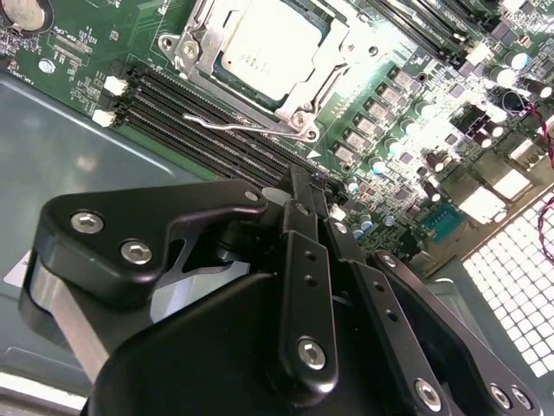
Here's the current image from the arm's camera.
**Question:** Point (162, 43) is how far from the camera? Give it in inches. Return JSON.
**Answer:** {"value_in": 7.1}

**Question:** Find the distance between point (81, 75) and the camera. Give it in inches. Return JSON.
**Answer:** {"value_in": 7.5}

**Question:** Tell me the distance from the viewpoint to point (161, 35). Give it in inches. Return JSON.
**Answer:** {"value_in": 7.0}

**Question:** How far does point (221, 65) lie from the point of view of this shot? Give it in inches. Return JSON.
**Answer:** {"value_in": 7.2}

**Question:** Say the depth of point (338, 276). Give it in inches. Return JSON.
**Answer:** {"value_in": 4.1}

